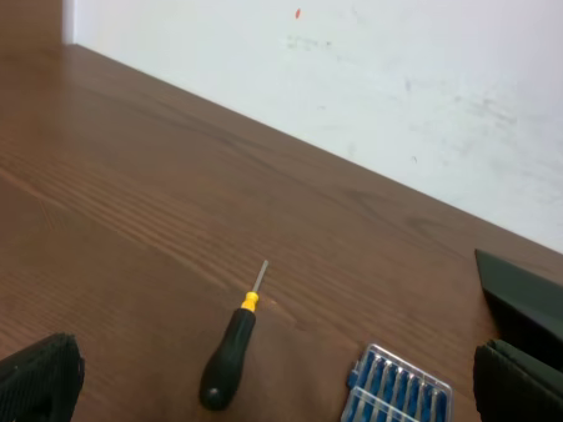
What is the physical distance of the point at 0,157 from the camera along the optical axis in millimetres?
392

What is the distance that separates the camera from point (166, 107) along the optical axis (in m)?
0.590

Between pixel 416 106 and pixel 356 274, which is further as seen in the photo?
pixel 416 106

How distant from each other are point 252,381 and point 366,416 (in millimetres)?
79

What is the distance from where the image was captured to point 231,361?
0.856 ft

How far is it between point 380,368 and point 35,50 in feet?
2.203

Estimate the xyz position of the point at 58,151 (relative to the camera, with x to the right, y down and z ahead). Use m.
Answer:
(-0.237, -0.063, 0.427)

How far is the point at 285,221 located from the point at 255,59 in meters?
0.278

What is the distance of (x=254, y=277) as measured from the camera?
1.173 feet

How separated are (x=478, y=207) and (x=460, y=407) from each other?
0.347 meters

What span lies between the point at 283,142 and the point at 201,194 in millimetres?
208

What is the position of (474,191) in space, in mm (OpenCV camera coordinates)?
(272, -27, 571)

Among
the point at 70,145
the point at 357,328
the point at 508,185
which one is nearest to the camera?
the point at 357,328

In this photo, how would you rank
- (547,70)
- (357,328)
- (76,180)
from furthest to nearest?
(547,70) > (76,180) > (357,328)

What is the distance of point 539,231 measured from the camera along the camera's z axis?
56.7cm

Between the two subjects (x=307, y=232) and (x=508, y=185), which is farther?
(x=508, y=185)

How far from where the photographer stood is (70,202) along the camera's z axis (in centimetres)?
36.7

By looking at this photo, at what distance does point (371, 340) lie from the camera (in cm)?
33.6

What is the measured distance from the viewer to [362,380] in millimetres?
289

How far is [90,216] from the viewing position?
0.361 meters

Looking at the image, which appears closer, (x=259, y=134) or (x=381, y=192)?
(x=381, y=192)

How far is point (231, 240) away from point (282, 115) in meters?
0.285

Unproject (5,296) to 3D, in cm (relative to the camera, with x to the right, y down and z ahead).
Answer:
(-18.8, 5.8, 27.2)
